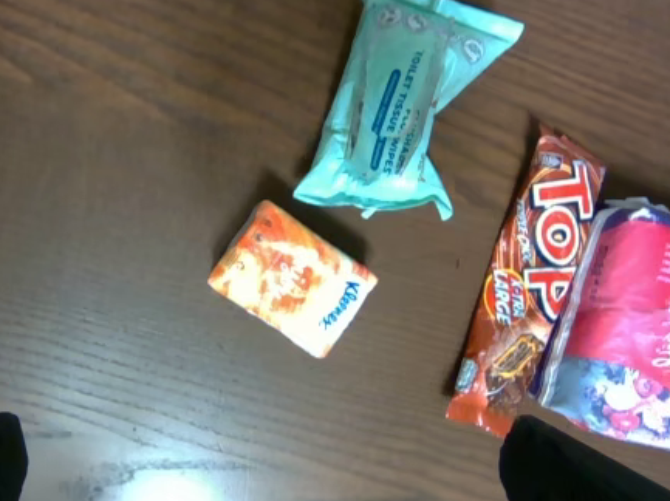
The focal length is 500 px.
- Not the length, the width: how wide is the small orange box?
- 0.052 meters
- How much is the distance from the pink-purple bag at (669, 327) to the small orange box at (293, 277)?
- 0.192 meters
- What length does the small orange box have?
- 0.073 meters
- Between the teal wipes pack at (399, 101) and the red TOP candy bar at (529, 280), how far is it?
- 0.131 meters
